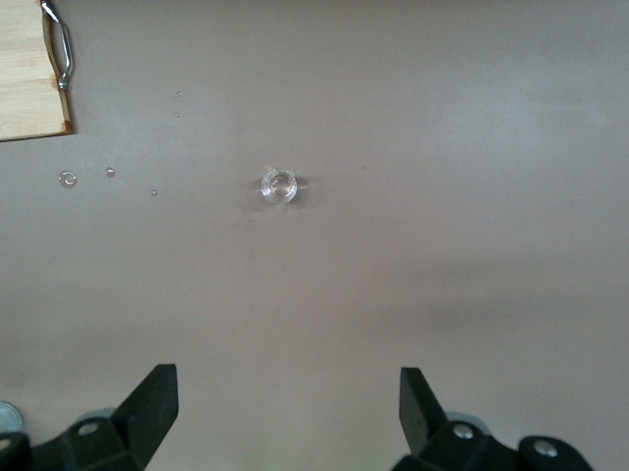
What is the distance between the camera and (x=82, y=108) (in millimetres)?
554

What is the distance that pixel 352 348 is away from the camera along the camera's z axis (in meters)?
0.624

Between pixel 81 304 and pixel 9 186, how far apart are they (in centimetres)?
20.6

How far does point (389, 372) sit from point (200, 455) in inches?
13.86

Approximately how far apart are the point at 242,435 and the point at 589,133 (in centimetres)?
74.4

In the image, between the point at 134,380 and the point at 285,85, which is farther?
the point at 134,380

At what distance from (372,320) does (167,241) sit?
0.348 meters

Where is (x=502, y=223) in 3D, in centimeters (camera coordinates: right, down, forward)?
(29.5, -2.2, 60.2)

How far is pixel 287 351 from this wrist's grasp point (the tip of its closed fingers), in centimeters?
47.7

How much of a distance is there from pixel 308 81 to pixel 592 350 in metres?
0.644

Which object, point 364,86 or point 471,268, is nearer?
point 364,86

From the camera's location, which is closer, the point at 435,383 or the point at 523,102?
the point at 523,102

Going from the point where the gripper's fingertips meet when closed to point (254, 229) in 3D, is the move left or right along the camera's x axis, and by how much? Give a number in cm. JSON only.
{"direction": "left", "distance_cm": 8.6}

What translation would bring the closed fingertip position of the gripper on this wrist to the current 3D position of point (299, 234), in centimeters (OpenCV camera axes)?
(-1.7, -6.5, 43.0)

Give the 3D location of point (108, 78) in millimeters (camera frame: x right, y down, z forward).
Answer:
(-304, -231, 550)

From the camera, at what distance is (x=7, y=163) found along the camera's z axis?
0.562 metres

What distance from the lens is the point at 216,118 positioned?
56.3 centimetres

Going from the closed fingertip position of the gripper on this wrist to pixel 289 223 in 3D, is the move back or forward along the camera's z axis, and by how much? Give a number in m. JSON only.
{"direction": "forward", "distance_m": 0.426}

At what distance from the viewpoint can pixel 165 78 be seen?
553 mm

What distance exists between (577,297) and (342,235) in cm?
40.5

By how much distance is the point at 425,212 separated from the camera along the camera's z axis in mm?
595

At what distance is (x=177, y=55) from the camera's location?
54.9 centimetres

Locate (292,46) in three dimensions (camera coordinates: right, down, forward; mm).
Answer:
(-36, -279, 552)

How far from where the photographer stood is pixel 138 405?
0.120 meters

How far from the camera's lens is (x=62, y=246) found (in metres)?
0.584
